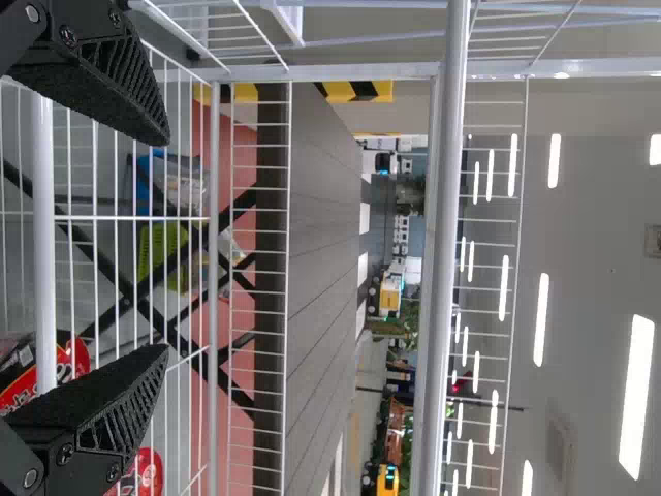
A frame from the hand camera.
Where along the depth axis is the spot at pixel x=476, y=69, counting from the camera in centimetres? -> 45.0
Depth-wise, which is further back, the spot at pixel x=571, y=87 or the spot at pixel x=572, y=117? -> spot at pixel x=572, y=117
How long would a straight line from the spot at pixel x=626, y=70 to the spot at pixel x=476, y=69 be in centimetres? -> 15.0
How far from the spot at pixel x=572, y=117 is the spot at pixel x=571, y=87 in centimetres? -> 39.7
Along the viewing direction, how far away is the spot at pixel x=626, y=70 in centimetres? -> 42.0
